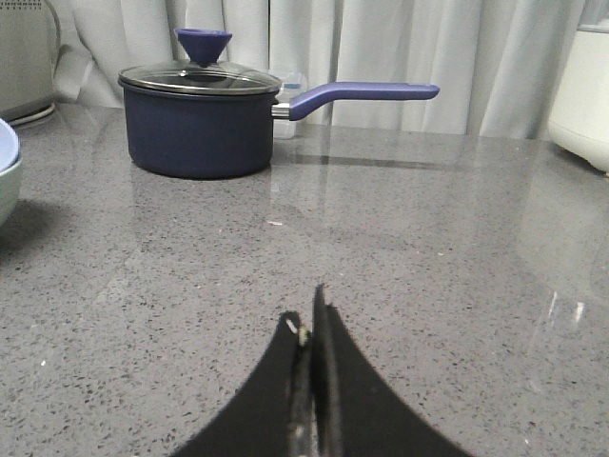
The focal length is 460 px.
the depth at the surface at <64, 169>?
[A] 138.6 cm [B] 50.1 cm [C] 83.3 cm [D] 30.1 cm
B
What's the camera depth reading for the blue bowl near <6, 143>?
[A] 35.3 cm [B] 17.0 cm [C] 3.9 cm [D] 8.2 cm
A
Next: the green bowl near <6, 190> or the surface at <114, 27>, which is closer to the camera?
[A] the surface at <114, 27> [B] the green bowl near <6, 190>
B
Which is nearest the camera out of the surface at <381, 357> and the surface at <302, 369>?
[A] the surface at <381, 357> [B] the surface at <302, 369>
B
